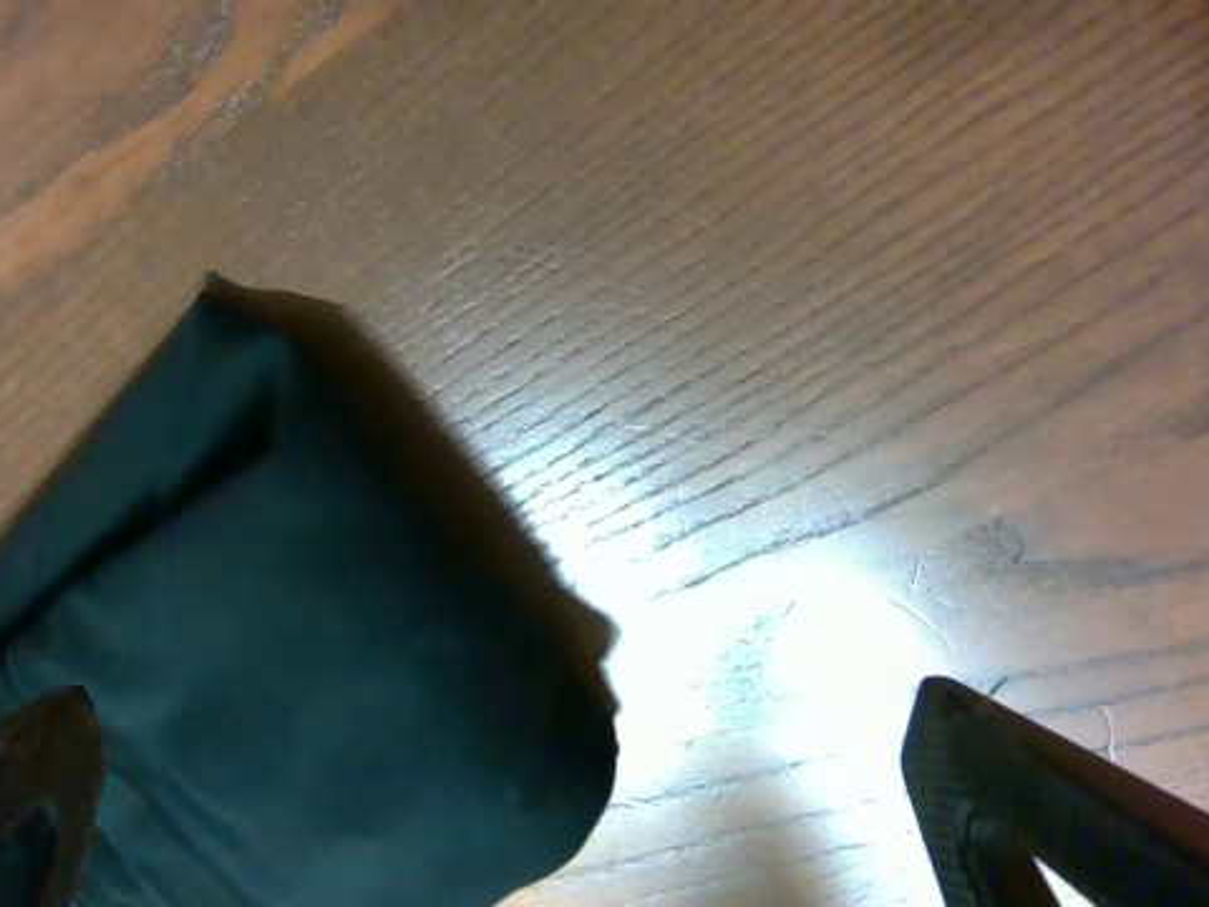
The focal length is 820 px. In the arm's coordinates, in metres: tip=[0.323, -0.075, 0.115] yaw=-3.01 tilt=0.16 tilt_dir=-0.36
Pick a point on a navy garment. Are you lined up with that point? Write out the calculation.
Navy garment: pixel (356, 714)
Spot straight below the gripper: (566, 414)
Gap right in the image ≈ -0.054 m
Gap up in the image ≈ -0.084 m
Image right, in the arm's axes = (cos(yaw), sin(yaw)) = (cos(-3.01), sin(-3.01)) = (-0.991, -0.131)
Image up, in the arm's axes = (-sin(yaw), cos(yaw)) = (0.131, -0.991)
Move = gap right × image right + gap up × image up = -0.054 × (-0.991, -0.131) + (-0.084) × (0.131, -0.991) = (0.043, 0.090) m
New position = tip + move = (0.323, -0.075) + (0.043, 0.090) = (0.366, 0.015) m
Distance to move = √(0.043² + 0.090²) = 0.100 m
Lined up (within 0.02 m)? 0.100 ≥ 0.02, so no
